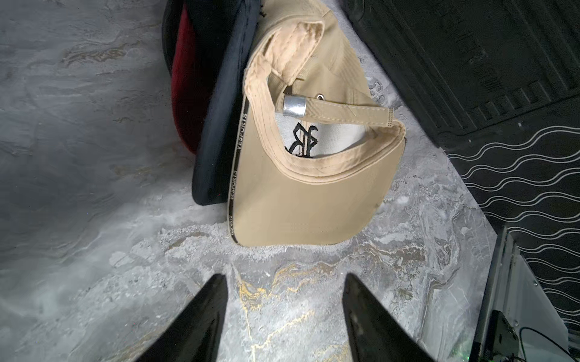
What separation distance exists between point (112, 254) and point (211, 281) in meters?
0.084

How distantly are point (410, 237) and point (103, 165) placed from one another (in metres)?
0.413

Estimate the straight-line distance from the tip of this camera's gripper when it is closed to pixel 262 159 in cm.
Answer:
8.8

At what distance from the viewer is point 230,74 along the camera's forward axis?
118 millimetres

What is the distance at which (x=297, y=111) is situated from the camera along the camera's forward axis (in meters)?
0.188

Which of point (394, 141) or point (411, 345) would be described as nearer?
point (411, 345)

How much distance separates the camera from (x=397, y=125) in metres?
0.209

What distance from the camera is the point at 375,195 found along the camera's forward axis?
22.6cm

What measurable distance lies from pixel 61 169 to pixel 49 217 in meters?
0.036

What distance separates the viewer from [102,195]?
174 mm

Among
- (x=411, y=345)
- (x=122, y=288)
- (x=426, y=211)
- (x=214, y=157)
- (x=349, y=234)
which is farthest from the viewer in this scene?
(x=426, y=211)

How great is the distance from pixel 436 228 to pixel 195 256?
0.402 m

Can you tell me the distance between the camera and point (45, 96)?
0.173 metres

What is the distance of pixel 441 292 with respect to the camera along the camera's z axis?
0.335m

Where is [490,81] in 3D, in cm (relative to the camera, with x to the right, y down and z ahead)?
(32.4, -13.3, 31.9)

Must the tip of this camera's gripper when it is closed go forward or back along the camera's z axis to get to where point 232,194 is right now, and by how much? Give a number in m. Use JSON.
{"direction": "forward", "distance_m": 0.052}

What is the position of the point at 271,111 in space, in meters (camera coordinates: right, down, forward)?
(-0.011, -0.043, 0.154)

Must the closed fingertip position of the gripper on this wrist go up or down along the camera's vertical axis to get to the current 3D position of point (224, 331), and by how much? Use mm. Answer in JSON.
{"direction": "down", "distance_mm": 90}

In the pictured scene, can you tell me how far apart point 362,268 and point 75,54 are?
38.7 centimetres

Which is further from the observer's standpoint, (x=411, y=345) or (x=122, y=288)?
(x=122, y=288)

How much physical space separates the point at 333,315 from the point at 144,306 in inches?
7.76

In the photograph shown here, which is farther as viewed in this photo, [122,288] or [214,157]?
[122,288]

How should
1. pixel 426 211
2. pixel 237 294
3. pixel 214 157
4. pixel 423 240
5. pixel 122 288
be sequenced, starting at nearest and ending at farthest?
1. pixel 214 157
2. pixel 122 288
3. pixel 237 294
4. pixel 423 240
5. pixel 426 211

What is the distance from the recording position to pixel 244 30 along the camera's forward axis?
0.111m

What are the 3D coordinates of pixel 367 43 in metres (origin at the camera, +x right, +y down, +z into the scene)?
(0.165, -0.242, 0.409)

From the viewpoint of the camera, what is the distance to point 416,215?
13.89 inches

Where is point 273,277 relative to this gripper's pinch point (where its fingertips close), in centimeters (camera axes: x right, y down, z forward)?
(-1.3, 5.8, 12.6)
